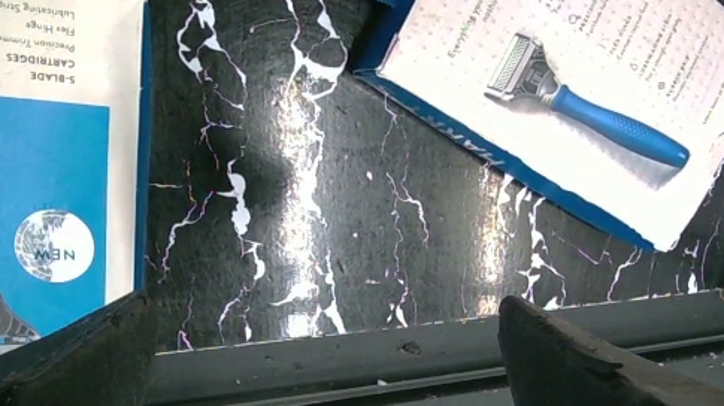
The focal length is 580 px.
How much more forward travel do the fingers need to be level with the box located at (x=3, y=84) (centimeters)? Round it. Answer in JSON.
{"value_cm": 9}

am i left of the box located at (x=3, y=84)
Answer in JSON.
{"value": false}

